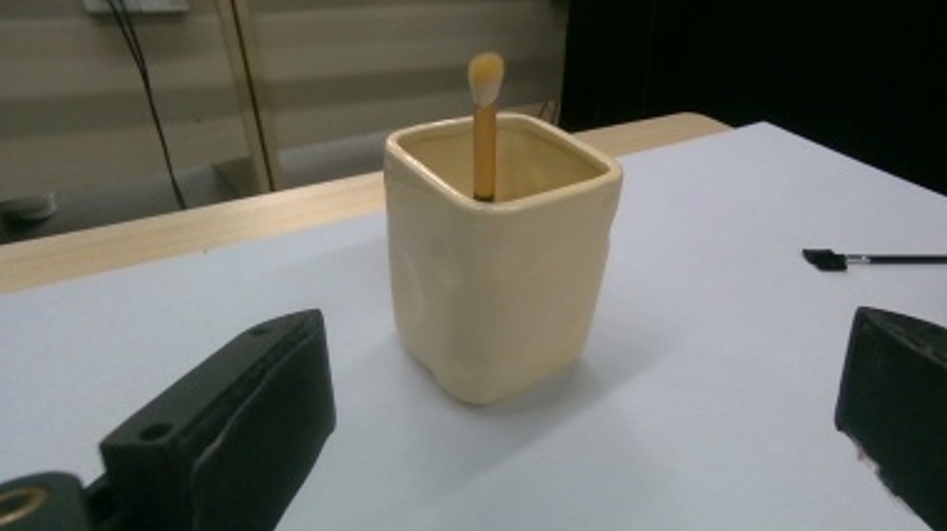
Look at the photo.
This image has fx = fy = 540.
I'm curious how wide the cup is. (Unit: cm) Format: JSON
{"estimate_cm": 9.9}
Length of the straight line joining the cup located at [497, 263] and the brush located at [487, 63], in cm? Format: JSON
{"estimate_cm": 7.1}
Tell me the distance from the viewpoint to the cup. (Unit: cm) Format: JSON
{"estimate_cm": 20.1}
